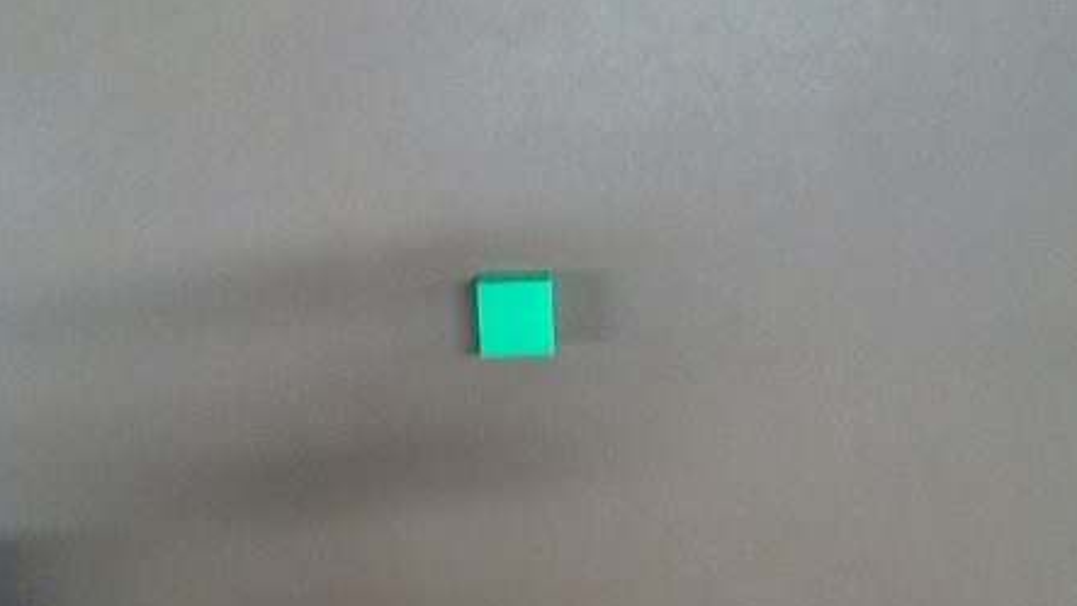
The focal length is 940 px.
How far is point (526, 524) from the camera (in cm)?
49.7
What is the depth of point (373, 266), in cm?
46.6
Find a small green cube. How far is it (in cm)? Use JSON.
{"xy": [514, 303], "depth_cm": 44.5}
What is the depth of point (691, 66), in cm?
43.9
